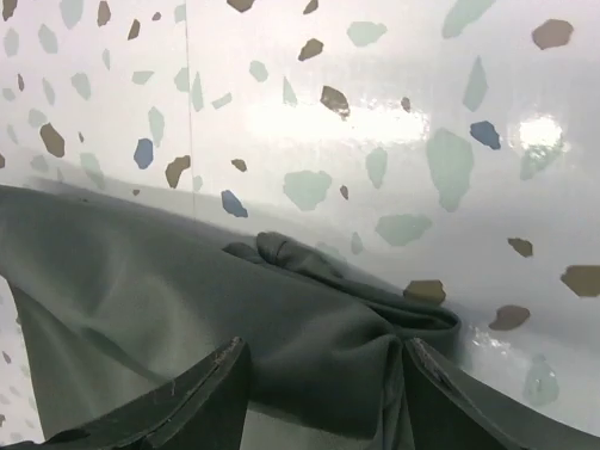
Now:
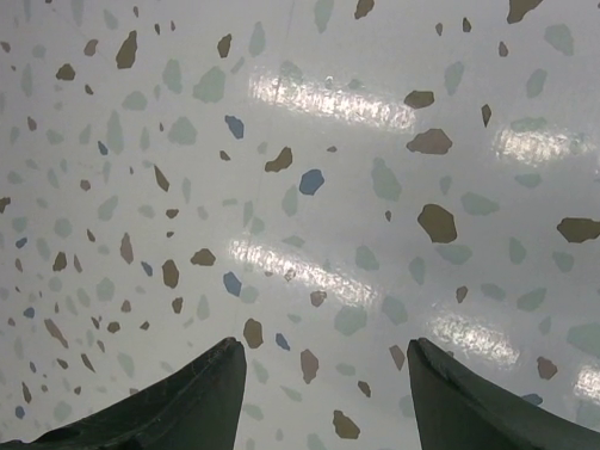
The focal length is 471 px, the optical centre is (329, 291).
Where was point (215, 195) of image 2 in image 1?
hidden
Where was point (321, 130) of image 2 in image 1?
hidden
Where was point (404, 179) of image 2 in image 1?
out of view
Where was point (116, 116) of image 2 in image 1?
hidden
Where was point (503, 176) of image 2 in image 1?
out of view
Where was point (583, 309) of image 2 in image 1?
out of view
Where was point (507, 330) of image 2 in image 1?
out of view
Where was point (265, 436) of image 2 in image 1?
out of view
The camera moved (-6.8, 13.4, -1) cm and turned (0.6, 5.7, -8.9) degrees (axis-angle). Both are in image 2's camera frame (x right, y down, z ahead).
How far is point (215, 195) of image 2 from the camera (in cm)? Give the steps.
In image 1: hidden, so can't triangulate
Estimated depth ≈ 27.8 cm
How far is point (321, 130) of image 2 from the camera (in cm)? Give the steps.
In image 1: hidden, so can't triangulate
Estimated depth ≈ 24.2 cm
